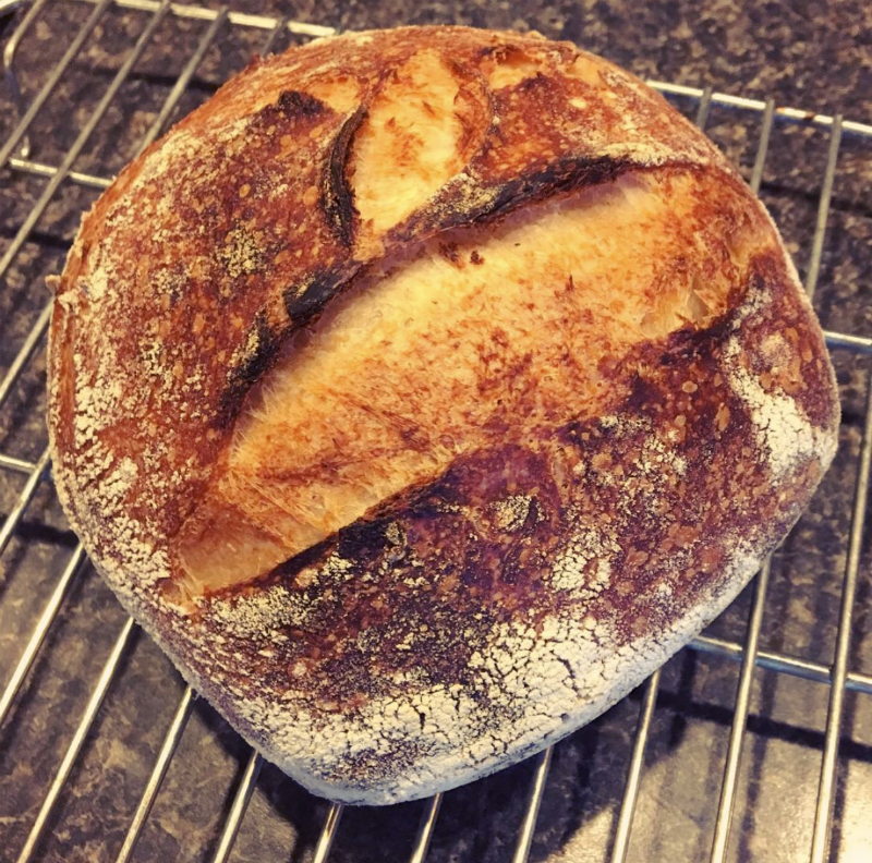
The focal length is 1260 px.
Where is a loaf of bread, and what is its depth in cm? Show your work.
Pixel: (431, 398)
Edges: (104, 572), (768, 218)
Span in pixels = √((768 - 104)² + (572 - 218)²) = 752 px
Real span ≈ 21.0 cm
Distance = focal length × real span / span in pixels = 1260 × 21.0 / 752 = 35.2 cm
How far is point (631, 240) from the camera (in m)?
0.358
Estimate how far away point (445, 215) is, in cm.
34.4
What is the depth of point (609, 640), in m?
0.353
